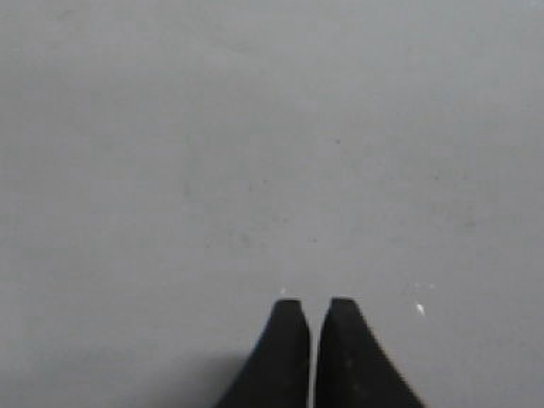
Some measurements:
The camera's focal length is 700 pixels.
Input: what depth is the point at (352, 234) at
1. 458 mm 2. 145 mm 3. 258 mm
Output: 2
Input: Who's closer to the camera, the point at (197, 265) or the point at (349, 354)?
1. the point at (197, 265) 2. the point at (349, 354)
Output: 2
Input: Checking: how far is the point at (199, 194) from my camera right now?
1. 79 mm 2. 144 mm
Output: 2
